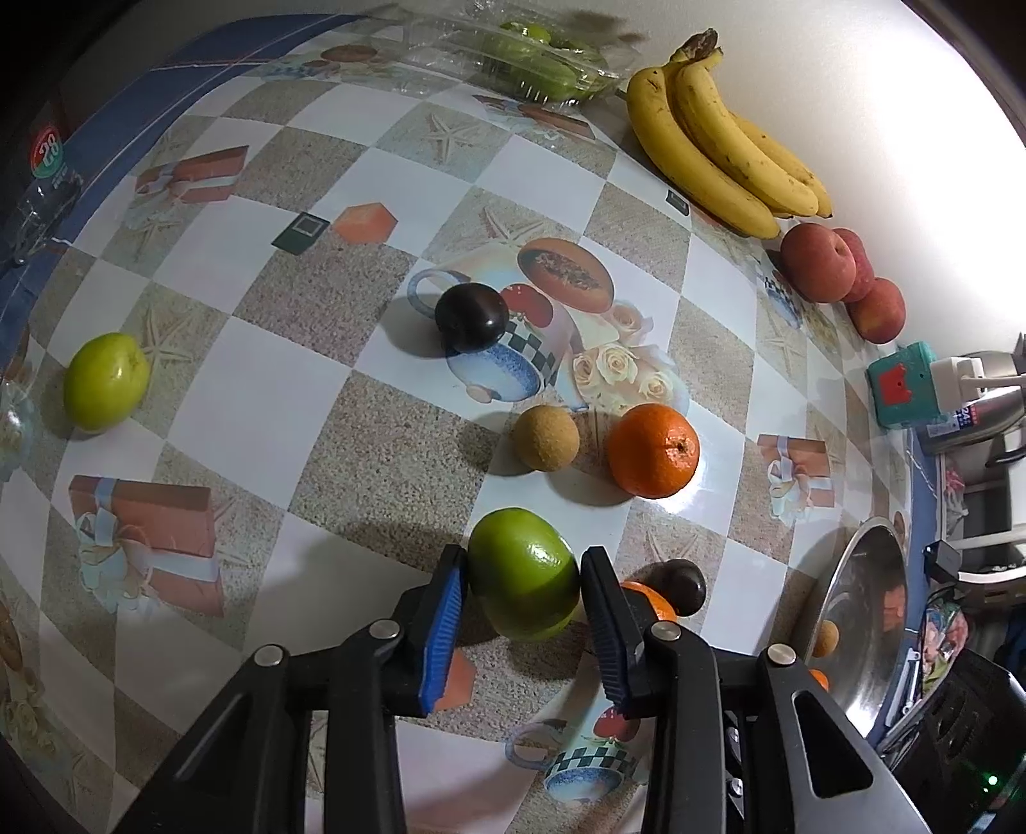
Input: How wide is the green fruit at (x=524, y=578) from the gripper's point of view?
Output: About 0.032 metres, judging by the image.
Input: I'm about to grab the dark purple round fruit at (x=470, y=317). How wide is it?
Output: Best guess: 0.028 metres.
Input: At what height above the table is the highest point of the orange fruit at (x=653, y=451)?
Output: It reaches 0.032 metres.
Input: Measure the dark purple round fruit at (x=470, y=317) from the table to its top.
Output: Its top is 0.022 metres up.
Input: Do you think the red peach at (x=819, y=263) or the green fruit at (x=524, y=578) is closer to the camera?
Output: The green fruit is closer to the camera.
